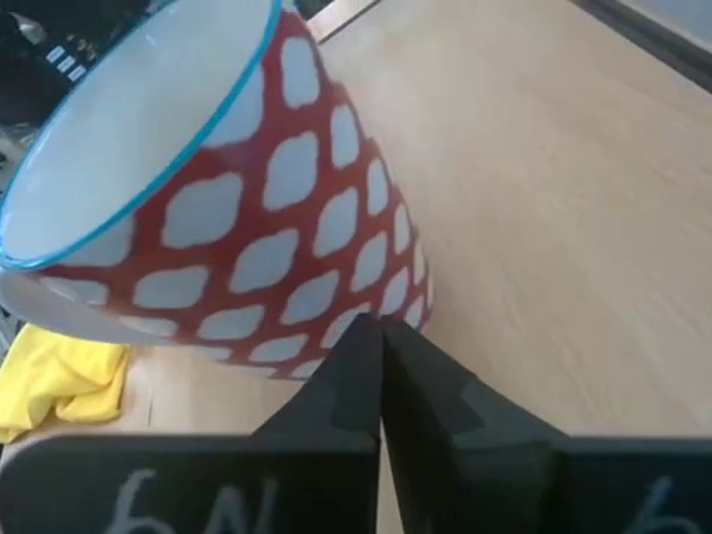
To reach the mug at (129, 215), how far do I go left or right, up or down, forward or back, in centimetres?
4.5 cm to the left, 3.5 cm up, 1.6 cm back.
